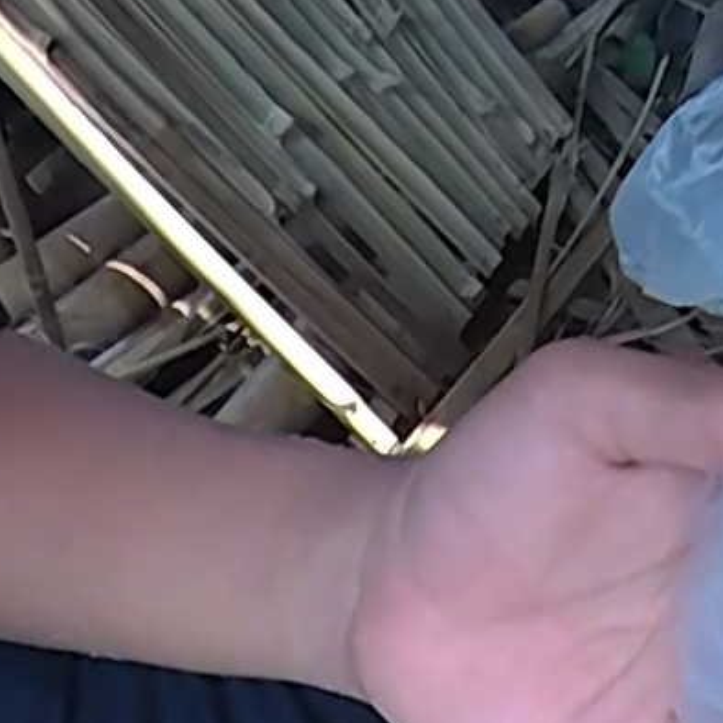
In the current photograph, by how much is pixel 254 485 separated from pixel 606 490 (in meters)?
0.107

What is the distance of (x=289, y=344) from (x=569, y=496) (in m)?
0.735

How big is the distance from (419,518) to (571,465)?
0.125 feet

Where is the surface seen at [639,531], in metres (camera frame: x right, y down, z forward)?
(0.060, 0.036, 0.242)

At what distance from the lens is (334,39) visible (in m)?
1.030

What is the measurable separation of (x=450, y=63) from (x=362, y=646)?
36.68 inches

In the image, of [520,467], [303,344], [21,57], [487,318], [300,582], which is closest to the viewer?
[520,467]

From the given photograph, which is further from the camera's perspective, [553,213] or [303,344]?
[553,213]

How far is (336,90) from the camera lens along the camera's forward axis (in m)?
1.026

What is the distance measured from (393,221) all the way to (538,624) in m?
0.830

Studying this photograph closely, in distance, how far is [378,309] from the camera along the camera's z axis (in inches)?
40.18

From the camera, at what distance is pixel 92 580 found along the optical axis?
1.054 feet

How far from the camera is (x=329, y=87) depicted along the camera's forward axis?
1.021 metres

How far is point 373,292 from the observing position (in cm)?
102.2

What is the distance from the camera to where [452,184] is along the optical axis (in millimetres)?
1103

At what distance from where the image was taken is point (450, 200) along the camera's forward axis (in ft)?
3.599

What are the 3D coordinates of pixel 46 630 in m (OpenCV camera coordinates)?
(-0.093, 0.079, 0.342)

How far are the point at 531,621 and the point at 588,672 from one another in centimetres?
1.8

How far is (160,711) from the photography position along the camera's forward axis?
0.367m

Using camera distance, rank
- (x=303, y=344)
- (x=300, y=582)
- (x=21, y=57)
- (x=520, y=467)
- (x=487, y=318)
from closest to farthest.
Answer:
(x=520, y=467) < (x=300, y=582) < (x=21, y=57) < (x=303, y=344) < (x=487, y=318)

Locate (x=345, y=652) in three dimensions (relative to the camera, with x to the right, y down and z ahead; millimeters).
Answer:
(-4, 69, 272)

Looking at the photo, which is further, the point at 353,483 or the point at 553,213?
the point at 553,213

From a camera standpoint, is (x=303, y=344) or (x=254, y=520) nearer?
(x=254, y=520)
